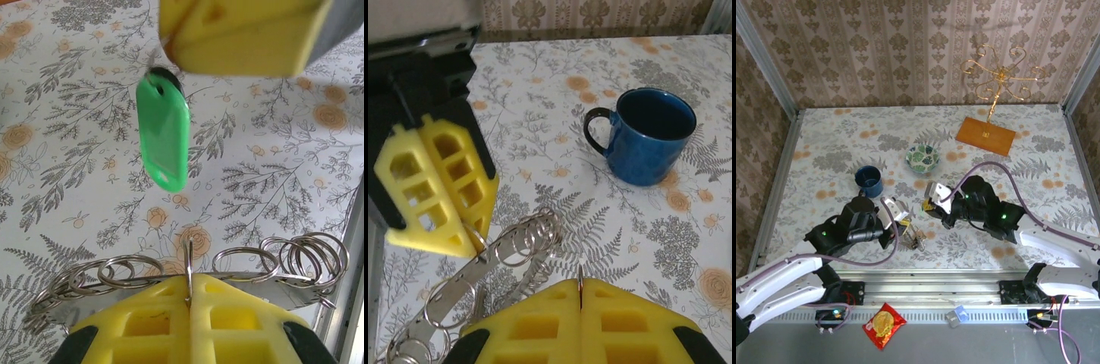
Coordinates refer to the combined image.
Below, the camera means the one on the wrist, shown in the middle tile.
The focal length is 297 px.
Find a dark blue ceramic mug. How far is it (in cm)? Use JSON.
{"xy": [645, 144], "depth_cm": 30.2}
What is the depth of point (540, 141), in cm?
39.4
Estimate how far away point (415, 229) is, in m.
0.115
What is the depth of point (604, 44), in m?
0.582
